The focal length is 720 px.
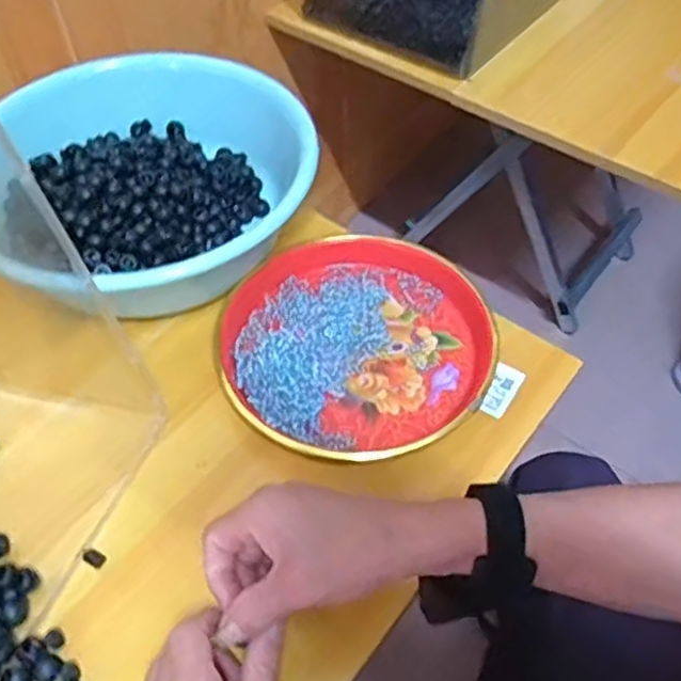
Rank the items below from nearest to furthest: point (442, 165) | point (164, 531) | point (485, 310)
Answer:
point (164, 531) < point (485, 310) < point (442, 165)

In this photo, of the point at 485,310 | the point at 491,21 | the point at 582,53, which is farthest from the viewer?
the point at 582,53

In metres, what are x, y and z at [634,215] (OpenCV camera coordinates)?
(0.512, -0.218, 1.236)

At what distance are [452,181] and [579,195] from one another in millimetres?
237

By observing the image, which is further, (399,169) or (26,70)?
(399,169)

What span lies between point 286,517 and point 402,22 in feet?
2.15

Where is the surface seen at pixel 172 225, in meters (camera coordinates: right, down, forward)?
(-0.150, -0.102, 0.645)

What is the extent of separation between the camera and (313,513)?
0.39 m

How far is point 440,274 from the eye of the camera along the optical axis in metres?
0.61

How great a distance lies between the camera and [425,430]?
542mm

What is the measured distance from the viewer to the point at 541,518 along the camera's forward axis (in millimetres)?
402

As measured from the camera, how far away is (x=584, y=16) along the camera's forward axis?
3.700ft

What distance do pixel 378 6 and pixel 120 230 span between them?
1.443 feet

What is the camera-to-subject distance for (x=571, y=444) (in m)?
1.06

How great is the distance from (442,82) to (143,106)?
33.6cm

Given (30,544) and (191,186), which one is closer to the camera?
(30,544)

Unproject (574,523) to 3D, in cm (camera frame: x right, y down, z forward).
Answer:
(13.2, 10.3, 39.8)

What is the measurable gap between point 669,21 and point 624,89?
0.450 feet

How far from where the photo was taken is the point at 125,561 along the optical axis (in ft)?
1.59

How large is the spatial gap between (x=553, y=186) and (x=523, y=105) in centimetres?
15.6

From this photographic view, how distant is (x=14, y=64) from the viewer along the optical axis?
68.7 cm

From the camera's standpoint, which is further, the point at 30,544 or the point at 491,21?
the point at 491,21

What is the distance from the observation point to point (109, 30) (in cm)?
74.0
